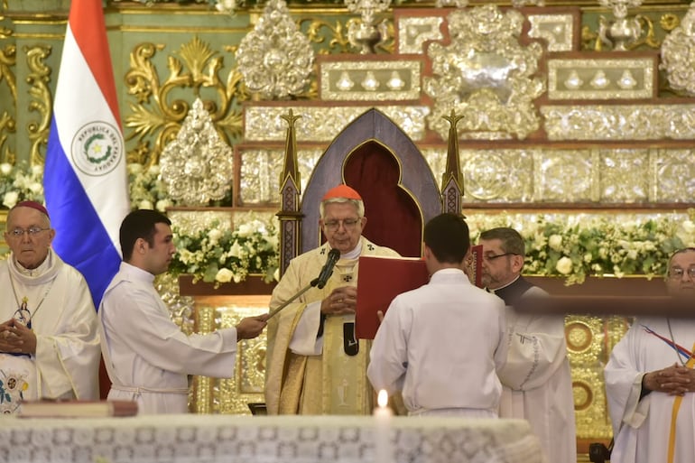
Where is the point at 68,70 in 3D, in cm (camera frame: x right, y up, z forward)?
(-208, 120, 1704)

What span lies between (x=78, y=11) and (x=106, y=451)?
1010 cm

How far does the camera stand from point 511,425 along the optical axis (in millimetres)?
7743

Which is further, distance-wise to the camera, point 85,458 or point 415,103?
point 415,103

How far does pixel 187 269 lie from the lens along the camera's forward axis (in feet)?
50.9

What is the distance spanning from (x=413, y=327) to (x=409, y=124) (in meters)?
7.66

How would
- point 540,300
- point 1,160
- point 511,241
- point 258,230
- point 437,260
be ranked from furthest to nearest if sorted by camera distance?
point 1,160 → point 258,230 → point 511,241 → point 437,260 → point 540,300

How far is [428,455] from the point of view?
7528 mm

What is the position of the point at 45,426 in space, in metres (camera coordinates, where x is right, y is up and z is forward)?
(-1.01, -0.65, 7.63)

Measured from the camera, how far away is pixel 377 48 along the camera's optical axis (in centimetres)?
1896

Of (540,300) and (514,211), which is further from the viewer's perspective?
(514,211)

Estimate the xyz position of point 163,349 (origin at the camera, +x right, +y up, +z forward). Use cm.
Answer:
(-87, -56, 1086)

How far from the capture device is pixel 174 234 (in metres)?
16.1

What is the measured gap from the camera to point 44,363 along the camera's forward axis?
475 inches

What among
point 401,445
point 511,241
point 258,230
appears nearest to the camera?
point 401,445

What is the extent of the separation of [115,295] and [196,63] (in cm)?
867

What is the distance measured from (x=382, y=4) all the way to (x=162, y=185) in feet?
7.34

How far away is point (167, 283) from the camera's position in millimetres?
16537

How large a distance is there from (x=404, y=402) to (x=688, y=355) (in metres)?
2.28

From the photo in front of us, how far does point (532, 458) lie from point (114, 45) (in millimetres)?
12155

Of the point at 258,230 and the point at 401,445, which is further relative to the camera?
the point at 258,230

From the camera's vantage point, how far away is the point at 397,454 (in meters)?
7.52

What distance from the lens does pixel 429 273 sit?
10642mm
